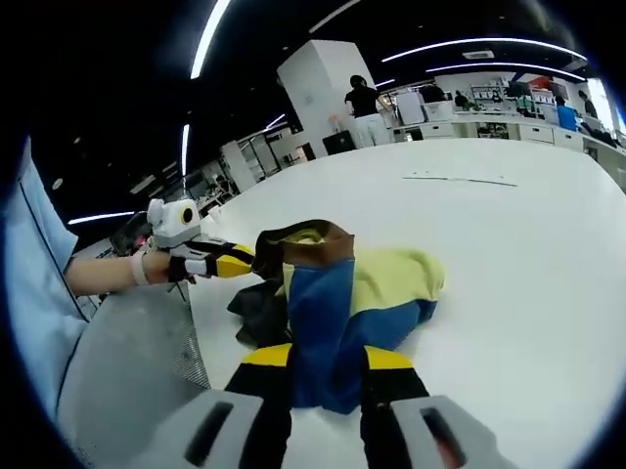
* **farther from camera (pixel (169, 174) vs the white pillar at (328, 82)):** pixel (169, 174)
* **pixel (457, 178)/pixel (399, 294) farther from lens:** pixel (457, 178)
* **pixel (237, 341) camera depth (cm):** 23.0
